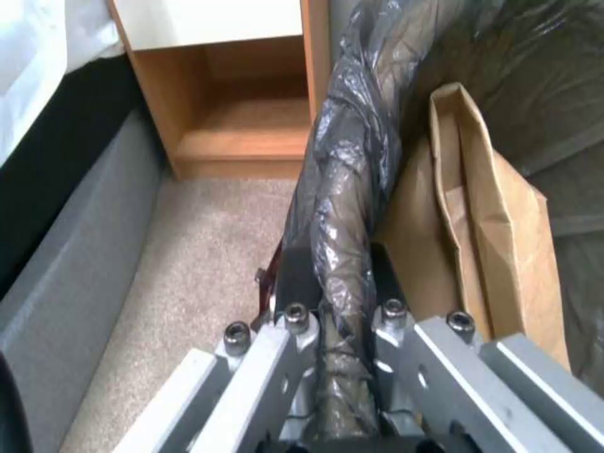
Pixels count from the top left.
Q1. Measure how far pixel (448, 19) and pixel (116, 430) are from each other.
[A] 438 centimetres
[B] 119 centimetres
[C] 228 centimetres
[D] 62 centimetres
A1. D

Q2. Judging from the image, how far is pixel (387, 146) from pixel (255, 75)?
[A] 88 centimetres
[B] 352 centimetres
[C] 176 centimetres
A2. A

Q3. Depth of pixel (387, 146) from the viewer?
[A] 33 centimetres
[B] 20 centimetres
[C] 8 centimetres
[D] 13 centimetres
A3. D

Q4. I'd like the distance from the camera to pixel (255, 75).
[A] 27 centimetres
[B] 50 centimetres
[C] 93 centimetres
A4. C

Q5. how far away is pixel (14, 285) from the camera in this shot
[A] 21 centimetres
[B] 87 centimetres
[C] 43 centimetres
[D] 175 centimetres
A5. C

Q6. How far off is pixel (116, 430) from whoever took this picture?
[A] 108 centimetres
[B] 51 centimetres
[C] 231 centimetres
A6. B

Q7. the depth at pixel (16, 340)?
[A] 20 centimetres
[B] 88 centimetres
[C] 41 centimetres
[D] 187 centimetres
A7. C

Q8. What's the depth to pixel (57, 411)?
[A] 26 centimetres
[B] 47 centimetres
A8. B

